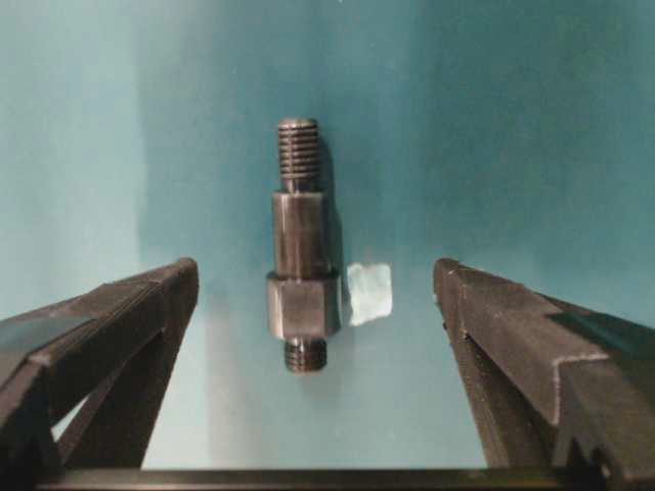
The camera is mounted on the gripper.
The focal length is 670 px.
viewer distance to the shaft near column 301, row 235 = 16.6 cm
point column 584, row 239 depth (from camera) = 17.7 cm
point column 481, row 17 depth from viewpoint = 16.2 cm
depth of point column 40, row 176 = 17.1 cm
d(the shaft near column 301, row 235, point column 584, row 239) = 7.6 cm
